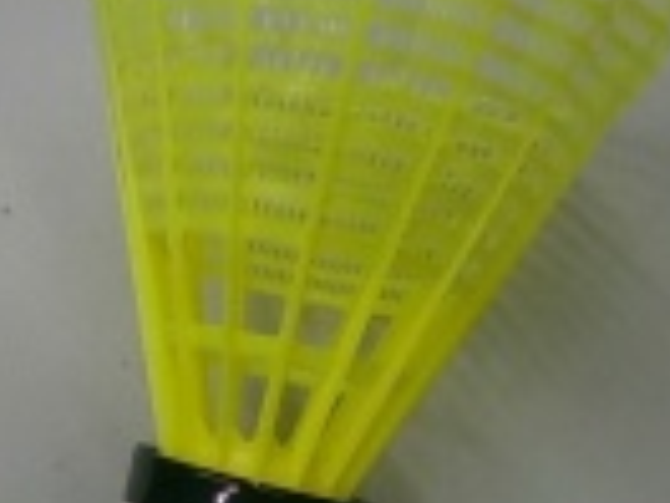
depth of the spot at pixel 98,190 15.5 cm
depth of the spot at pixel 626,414 13.6 cm
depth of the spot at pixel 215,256 11.1 cm
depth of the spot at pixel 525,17 10.4 cm
